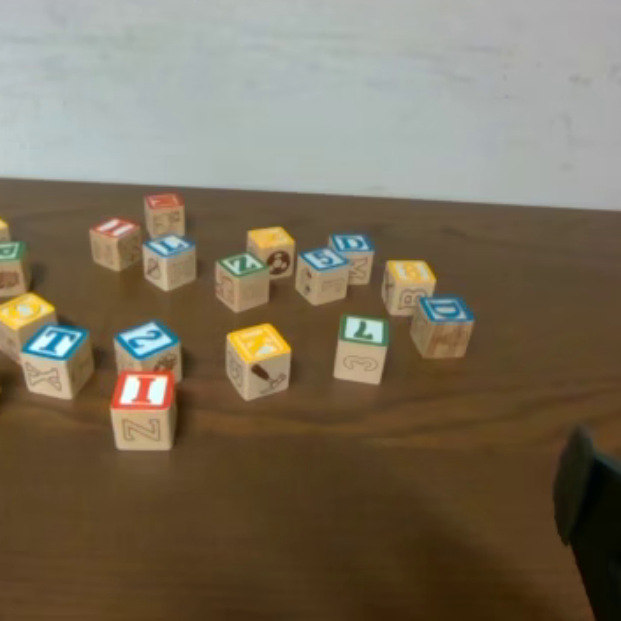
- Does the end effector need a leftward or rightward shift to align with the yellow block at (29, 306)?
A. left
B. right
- A
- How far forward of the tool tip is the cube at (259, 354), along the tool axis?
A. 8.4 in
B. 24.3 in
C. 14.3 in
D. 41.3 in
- A
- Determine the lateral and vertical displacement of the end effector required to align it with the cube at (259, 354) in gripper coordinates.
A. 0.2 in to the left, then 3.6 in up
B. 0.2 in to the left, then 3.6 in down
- B
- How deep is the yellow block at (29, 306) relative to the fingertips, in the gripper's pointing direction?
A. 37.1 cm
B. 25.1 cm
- B
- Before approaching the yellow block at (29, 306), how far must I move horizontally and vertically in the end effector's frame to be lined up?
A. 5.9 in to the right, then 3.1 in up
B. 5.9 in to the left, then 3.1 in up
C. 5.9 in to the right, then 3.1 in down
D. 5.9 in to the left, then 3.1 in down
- D
